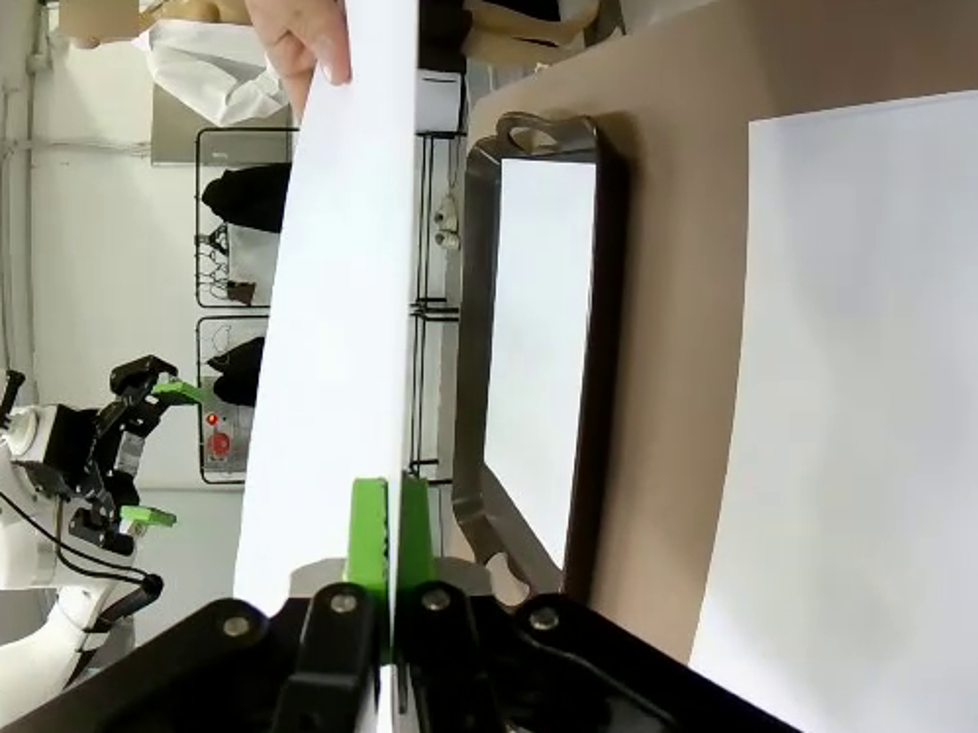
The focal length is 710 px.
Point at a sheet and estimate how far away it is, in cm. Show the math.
Position in the image: (545, 196)
Edge pixels: (527, 524), (550, 164)
Size in the image = √((550 − 527)² + (524 − 164)²) = 361 px
True size ≈ 29.7 cm
Distance from the camera = focal length × true size / size in the image = 710 × 29.7 / 361 = 58.4 cm
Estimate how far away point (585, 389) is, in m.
0.424
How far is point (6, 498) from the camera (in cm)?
51.5
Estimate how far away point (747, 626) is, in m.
0.284
